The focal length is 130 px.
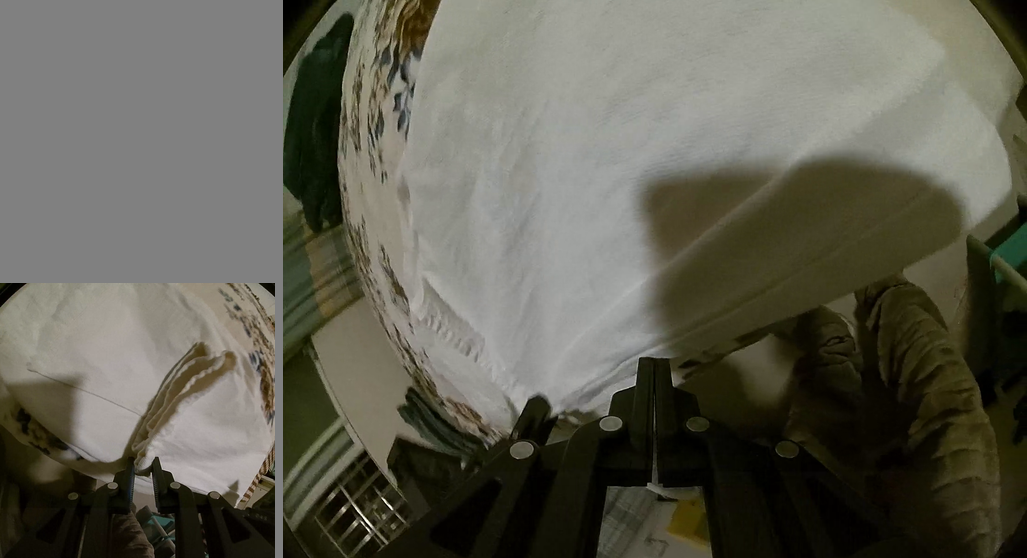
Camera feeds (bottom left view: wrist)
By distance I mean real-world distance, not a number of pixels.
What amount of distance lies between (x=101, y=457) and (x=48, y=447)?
6.0 centimetres

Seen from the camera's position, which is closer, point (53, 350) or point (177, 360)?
point (53, 350)

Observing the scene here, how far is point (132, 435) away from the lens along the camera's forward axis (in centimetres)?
13.3

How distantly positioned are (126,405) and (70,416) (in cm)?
5.6

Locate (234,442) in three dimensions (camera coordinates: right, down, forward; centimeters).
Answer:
(17.2, 3.6, 18.2)

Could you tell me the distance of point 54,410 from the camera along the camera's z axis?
10.5cm

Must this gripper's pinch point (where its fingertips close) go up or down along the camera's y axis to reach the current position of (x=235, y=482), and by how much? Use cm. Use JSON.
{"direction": "down", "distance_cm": 9.2}

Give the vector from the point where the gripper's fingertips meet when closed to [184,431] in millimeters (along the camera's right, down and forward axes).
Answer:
(51, -28, 18)

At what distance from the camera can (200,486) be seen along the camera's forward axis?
6.80 inches

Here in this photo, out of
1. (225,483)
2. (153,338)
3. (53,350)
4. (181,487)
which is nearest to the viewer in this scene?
(181,487)

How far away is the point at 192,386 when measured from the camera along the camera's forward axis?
0.124m

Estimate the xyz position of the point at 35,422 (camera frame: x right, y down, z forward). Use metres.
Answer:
(-0.106, 0.001, 0.104)

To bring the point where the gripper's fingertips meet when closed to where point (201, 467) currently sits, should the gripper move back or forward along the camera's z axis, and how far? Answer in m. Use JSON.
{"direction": "forward", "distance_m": 0.039}

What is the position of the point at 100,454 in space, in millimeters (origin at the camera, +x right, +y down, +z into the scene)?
(-38, 33, 124)

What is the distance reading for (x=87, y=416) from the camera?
0.116 metres

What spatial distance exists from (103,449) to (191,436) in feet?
0.338

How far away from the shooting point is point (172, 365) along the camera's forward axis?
131 millimetres

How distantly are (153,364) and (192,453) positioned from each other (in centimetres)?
11.8

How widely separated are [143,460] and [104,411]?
59mm

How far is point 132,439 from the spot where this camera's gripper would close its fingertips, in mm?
25

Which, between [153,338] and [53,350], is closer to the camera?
[53,350]

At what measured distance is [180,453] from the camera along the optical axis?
14.9cm

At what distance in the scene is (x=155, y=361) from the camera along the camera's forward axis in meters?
0.127

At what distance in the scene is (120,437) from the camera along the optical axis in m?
0.129

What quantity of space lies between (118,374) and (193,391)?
0.076m

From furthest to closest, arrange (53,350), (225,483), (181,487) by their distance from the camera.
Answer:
(225,483) → (53,350) → (181,487)

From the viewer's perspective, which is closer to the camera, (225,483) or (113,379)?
(113,379)
